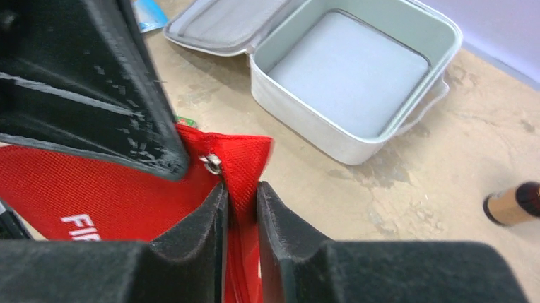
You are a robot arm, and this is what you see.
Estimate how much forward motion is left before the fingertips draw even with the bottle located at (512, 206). Estimated 4.0 inches.
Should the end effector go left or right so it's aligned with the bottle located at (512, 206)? Right, no doubt.
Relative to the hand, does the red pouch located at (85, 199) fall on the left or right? Left for the red pouch located at (85, 199).
